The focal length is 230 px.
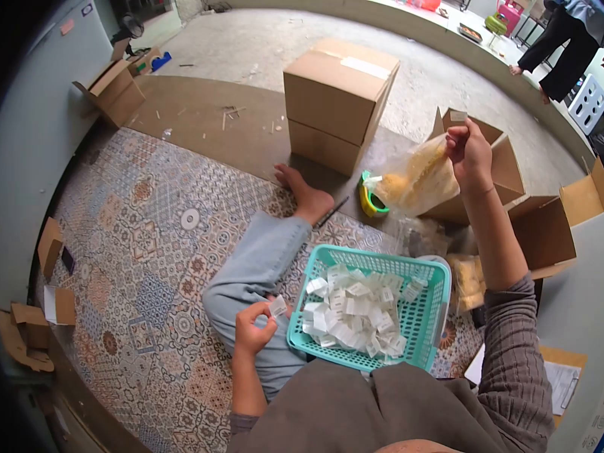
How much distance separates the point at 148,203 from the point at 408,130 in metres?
1.093

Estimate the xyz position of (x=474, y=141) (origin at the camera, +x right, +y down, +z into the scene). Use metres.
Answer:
(0.232, -0.122, 0.239)

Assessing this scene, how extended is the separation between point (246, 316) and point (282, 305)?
0.225 feet

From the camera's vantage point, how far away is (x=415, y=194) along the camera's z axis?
13.67 inches

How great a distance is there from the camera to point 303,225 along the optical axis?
0.632m

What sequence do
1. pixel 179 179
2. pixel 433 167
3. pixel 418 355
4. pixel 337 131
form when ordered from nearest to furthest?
pixel 433 167 → pixel 418 355 → pixel 337 131 → pixel 179 179

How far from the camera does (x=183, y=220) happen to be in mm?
717

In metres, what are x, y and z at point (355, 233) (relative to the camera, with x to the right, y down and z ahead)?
(0.161, 0.020, 0.684)

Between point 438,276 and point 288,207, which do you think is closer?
point 438,276

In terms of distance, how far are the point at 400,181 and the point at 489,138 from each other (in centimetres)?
48.7

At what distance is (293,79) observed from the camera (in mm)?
464

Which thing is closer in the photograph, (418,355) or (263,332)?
(263,332)

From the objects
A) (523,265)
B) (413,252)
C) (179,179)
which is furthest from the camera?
(179,179)

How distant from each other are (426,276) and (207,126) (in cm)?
95.9

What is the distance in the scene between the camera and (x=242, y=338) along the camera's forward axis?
1.131ft

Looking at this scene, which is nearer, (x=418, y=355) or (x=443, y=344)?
(x=418, y=355)

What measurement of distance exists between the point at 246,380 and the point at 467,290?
0.610 metres

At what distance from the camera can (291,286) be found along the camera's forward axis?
2.108 feet

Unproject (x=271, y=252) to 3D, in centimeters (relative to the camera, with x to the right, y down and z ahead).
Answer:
(-7.7, 6.5, 57.2)

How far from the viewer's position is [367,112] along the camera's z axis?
0.451 meters

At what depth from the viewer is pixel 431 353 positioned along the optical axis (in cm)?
33.5

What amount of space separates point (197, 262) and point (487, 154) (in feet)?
2.505

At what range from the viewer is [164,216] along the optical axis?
729 mm
